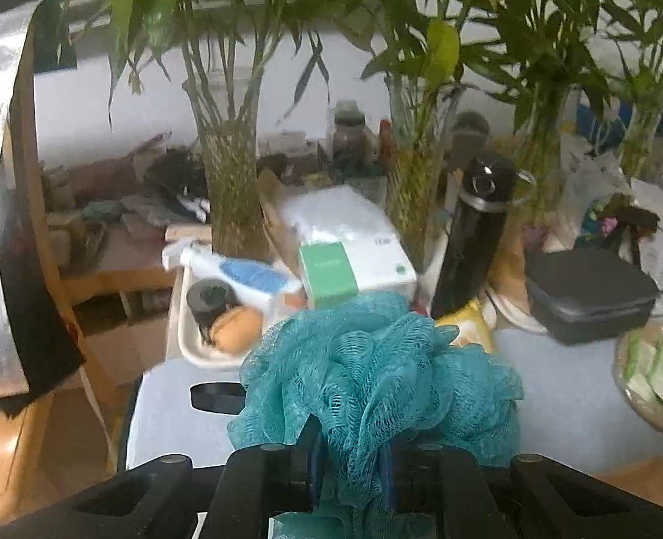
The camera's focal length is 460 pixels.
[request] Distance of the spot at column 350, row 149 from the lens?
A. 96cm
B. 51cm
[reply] A
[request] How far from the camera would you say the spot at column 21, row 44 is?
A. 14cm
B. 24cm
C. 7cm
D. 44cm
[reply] D
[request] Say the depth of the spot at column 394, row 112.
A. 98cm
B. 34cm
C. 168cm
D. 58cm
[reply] D
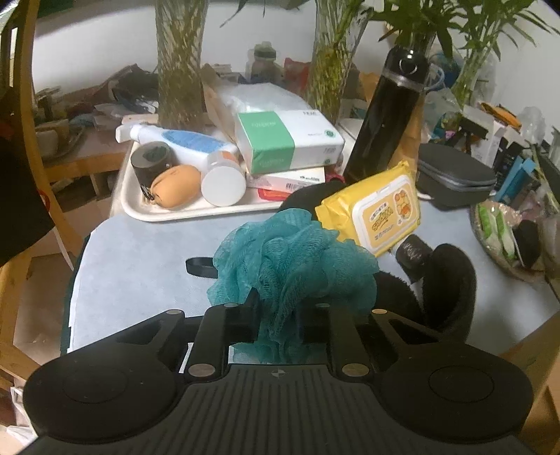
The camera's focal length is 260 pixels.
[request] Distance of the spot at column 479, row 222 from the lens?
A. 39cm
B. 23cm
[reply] A
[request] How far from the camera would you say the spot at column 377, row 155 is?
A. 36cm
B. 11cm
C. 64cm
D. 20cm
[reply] A
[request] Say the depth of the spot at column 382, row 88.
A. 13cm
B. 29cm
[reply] B
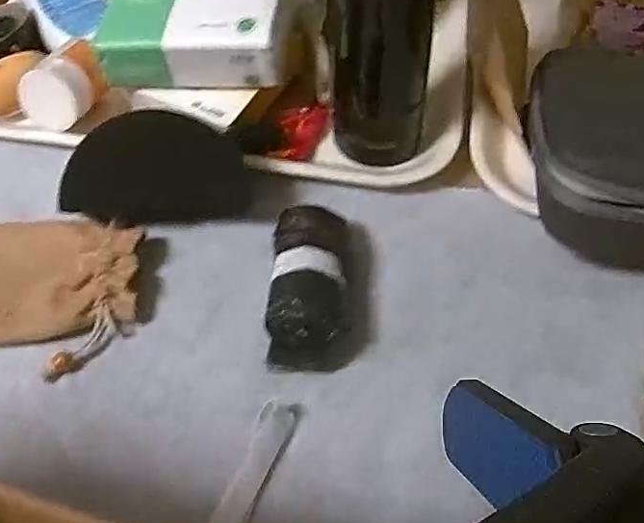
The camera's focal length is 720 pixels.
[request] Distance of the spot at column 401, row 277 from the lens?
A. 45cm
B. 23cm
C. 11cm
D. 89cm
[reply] A
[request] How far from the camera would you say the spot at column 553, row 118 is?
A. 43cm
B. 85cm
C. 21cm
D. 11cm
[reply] A
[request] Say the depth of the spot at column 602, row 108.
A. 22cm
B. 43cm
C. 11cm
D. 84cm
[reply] B
